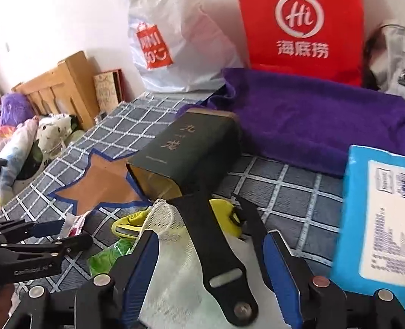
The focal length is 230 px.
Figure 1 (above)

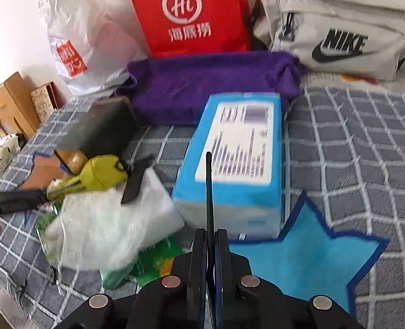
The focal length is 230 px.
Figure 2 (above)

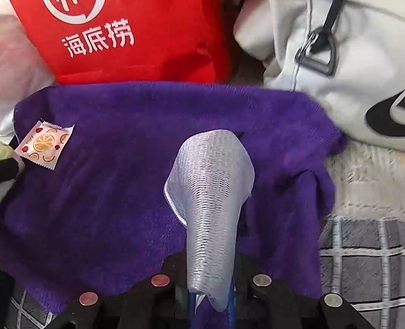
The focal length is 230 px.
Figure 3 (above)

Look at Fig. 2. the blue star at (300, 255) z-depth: 7.1 inches
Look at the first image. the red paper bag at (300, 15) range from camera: 12.3 inches
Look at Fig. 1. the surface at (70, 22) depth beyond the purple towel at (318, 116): 16.9 inches
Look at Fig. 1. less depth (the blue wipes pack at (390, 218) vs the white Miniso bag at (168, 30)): the blue wipes pack
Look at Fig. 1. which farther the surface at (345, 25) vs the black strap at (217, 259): the surface at (345, 25)
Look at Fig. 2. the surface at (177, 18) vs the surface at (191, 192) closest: the surface at (191, 192)
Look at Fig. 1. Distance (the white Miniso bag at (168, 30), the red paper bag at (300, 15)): 9.3 inches
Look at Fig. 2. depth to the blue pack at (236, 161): 7.8 inches
